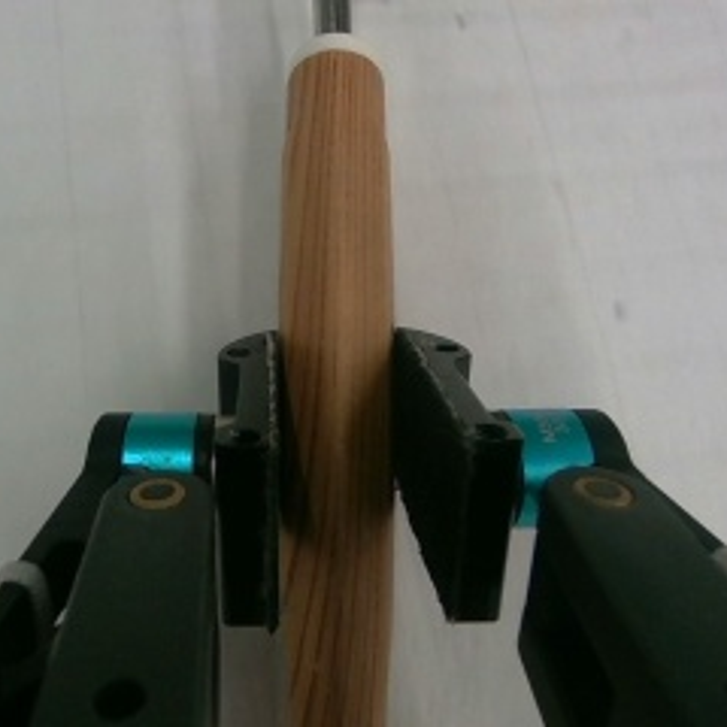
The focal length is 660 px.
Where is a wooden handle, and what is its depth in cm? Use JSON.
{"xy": [334, 228], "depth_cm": 8.6}
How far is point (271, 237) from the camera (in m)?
0.119
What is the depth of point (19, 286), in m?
0.112
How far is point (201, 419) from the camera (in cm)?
7.7
